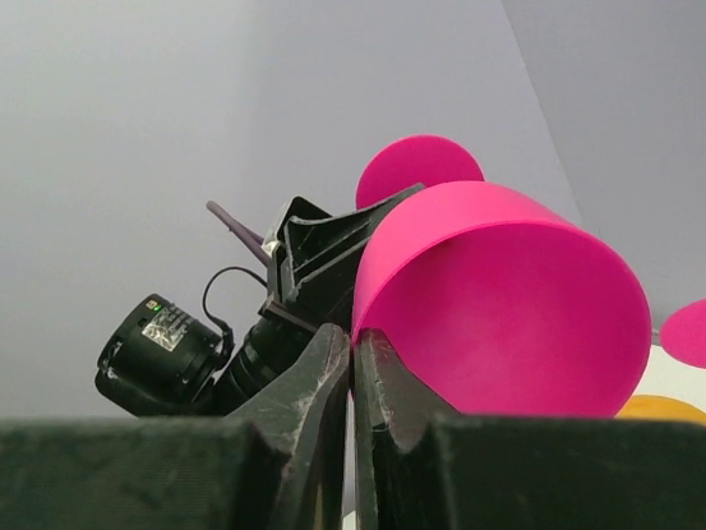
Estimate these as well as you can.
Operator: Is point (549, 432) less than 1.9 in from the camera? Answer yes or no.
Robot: Yes
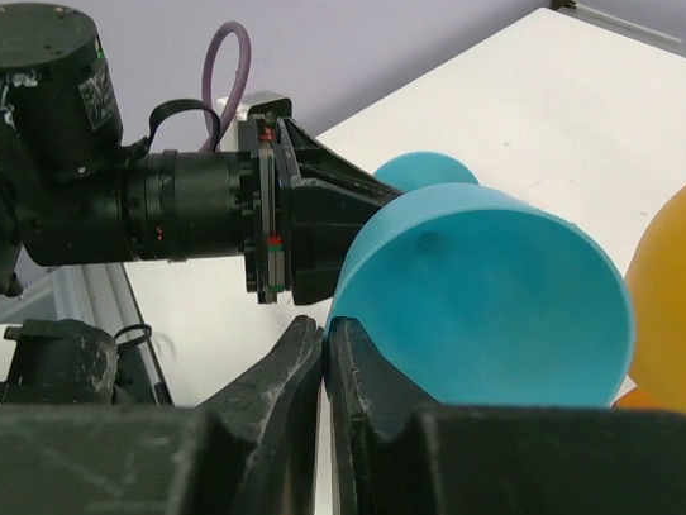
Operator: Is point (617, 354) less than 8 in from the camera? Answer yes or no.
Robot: Yes
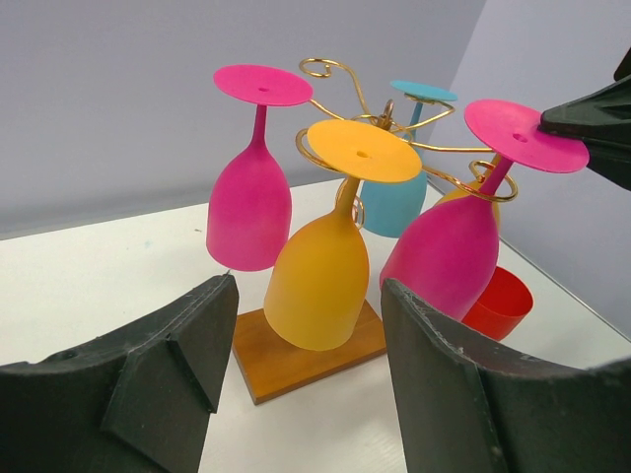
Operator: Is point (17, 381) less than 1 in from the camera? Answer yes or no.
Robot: No
